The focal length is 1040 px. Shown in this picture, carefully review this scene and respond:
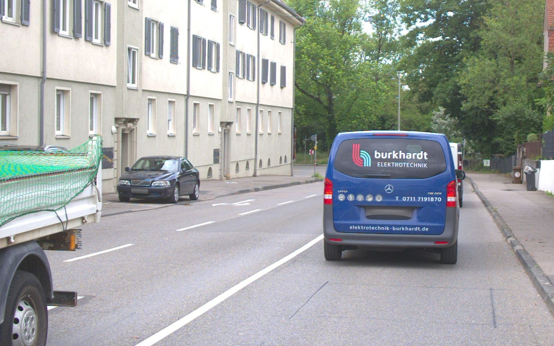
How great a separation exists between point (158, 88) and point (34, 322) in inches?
1306

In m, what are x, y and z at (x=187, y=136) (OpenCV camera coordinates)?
(-3.78, -1.53, 44.07)

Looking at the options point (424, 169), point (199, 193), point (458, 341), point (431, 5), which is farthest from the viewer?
point (431, 5)

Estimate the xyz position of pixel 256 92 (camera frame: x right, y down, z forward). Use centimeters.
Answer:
(-115, -446, 5821)

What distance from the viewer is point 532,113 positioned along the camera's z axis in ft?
195

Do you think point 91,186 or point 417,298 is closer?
point 91,186

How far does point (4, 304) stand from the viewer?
20.4 ft

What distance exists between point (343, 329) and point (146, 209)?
61.3 feet

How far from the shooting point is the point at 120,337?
838 cm

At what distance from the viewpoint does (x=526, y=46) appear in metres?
62.4

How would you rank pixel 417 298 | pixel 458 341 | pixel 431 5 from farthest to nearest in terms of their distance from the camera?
pixel 431 5 > pixel 417 298 > pixel 458 341

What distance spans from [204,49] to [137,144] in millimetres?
9648

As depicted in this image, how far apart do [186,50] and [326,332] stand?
1387 inches

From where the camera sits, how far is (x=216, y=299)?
10785mm

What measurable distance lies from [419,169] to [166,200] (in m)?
19.6

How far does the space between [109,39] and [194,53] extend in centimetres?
1065

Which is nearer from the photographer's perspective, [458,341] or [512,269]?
[458,341]

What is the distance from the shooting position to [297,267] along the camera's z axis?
1395 centimetres

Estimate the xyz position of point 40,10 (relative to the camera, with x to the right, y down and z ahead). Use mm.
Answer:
(-6441, -4385, 28338)

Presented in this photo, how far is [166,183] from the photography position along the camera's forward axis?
100 feet

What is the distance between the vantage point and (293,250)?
16552 mm

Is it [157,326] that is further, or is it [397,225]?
[397,225]

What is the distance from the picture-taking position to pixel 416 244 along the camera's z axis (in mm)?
13438
